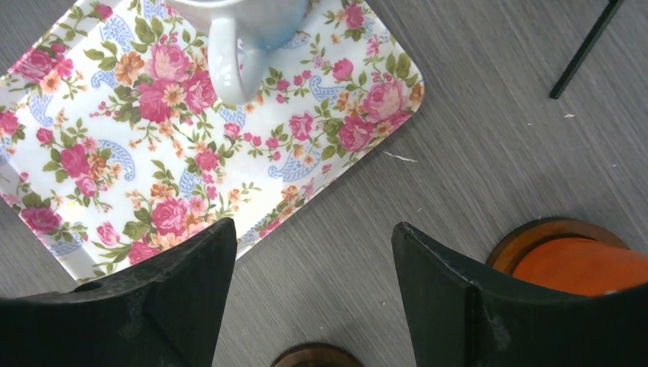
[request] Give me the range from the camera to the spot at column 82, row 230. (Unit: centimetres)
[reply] 26.6 cm.
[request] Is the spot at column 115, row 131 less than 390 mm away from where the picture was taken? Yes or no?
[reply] Yes.
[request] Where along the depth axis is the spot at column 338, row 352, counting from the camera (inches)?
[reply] 10.3 in.
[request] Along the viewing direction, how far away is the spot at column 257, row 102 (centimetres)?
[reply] 24.6 cm.
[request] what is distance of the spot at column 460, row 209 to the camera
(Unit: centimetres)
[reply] 24.7 cm.
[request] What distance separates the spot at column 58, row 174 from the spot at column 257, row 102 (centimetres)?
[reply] 17.3 cm.
